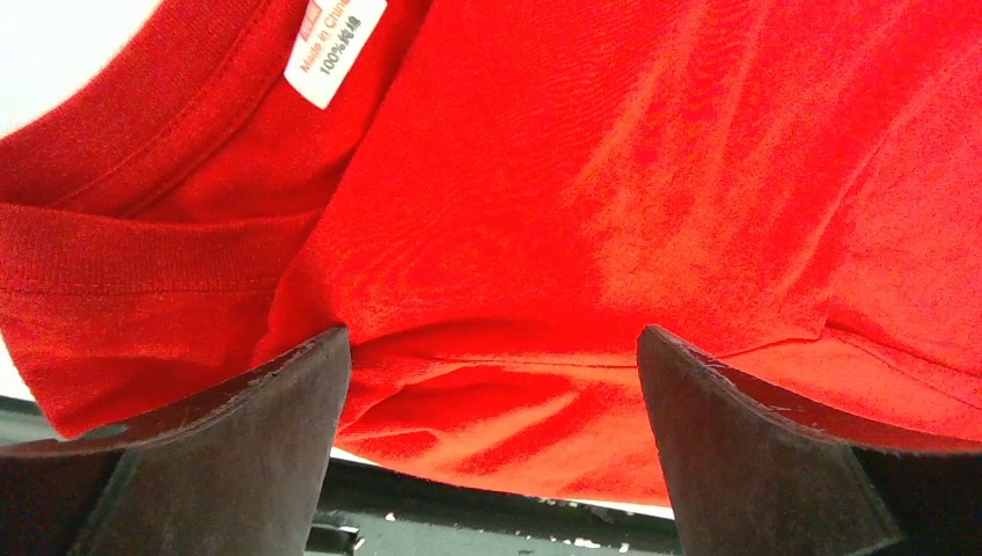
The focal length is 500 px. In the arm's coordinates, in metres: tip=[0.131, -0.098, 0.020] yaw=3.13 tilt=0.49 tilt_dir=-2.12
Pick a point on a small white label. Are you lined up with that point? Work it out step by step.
Small white label: at (338, 46)
Where the gripper would land: (481, 326)
Gap right in the picture ≈ -0.033 m
Gap up in the picture ≈ 0.081 m
Picture right, in the arm's axes = (cos(yaw), sin(yaw)) = (cos(3.13), sin(3.13)) = (-1.000, 0.012)
Picture up, in the arm's axes = (-sin(yaw), cos(yaw)) = (-0.012, -1.000)
Move = gap right × picture right + gap up × picture up = -0.033 × (-1.000, 0.012) + 0.081 × (-0.012, -1.000) = (0.032, -0.081) m
Target = tip + move = (0.131, -0.098) + (0.032, -0.081) = (0.163, -0.179) m
Distance to move = √(0.032² + (-0.081)²) = 0.087 m
Lined up (within 0.02 m)? 0.087 ≥ 0.02, so no
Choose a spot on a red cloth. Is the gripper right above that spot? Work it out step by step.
Red cloth: at (601, 168)
Where the gripper would land: (481, 326)
Gap right in the picture ≈ 0.036 m
Gap up in the picture ≈ 0.047 m
Picture right, in the arm's axes = (cos(yaw), sin(yaw)) = (cos(3.13), sin(3.13)) = (-1.000, 0.012)
Picture up, in the arm's axes = (-sin(yaw), cos(yaw)) = (-0.012, -1.000)
Move = gap right × picture right + gap up × picture up = 0.036 × (-1.000, 0.012) + 0.047 × (-0.012, -1.000) = (-0.037, -0.047) m
Target = tip + move = (0.131, -0.098) + (-0.037, -0.047) = (0.094, -0.145) m
Distance to move = √((-0.037)² + (-0.047)²) = 0.060 m
Lined up (within 0.02 m)? 0.060 ≥ 0.02, so no
